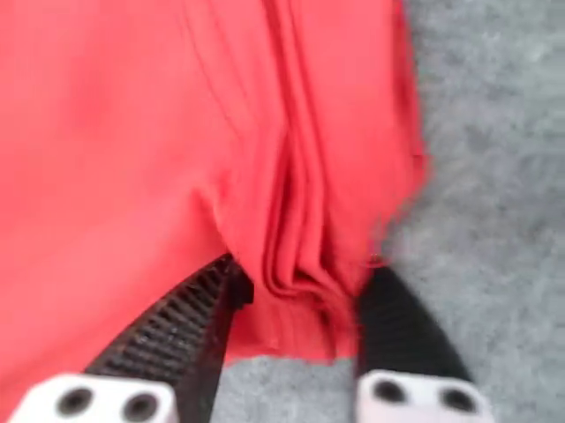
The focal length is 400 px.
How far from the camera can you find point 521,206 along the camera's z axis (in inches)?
4.51

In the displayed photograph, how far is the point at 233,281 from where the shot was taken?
12.0 centimetres

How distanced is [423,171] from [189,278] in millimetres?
72

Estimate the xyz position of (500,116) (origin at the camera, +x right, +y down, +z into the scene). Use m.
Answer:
(0.059, -0.024, 0.106)

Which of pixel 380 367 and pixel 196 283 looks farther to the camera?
pixel 196 283

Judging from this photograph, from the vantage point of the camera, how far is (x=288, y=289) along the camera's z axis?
0.122m

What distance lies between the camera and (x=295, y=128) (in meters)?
0.113

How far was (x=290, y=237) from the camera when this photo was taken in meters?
0.119

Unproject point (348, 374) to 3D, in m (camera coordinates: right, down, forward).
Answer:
(0.026, 0.060, 0.145)

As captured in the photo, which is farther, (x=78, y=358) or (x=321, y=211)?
(x=78, y=358)

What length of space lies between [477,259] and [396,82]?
61mm

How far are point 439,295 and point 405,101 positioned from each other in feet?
0.210

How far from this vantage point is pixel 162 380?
79 millimetres

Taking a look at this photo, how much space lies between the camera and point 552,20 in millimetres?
96

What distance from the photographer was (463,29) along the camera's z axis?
9.8 centimetres

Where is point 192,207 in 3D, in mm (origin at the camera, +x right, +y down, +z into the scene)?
(-27, 0, 128)

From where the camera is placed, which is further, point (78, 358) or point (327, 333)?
point (78, 358)

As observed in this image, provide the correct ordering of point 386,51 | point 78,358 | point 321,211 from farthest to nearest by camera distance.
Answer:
point 78,358 > point 321,211 > point 386,51

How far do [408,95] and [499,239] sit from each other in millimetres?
52

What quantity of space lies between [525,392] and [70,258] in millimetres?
167

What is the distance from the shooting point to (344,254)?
12.1 centimetres

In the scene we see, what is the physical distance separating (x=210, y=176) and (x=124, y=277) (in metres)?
0.049

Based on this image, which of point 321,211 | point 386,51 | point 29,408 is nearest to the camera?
point 29,408
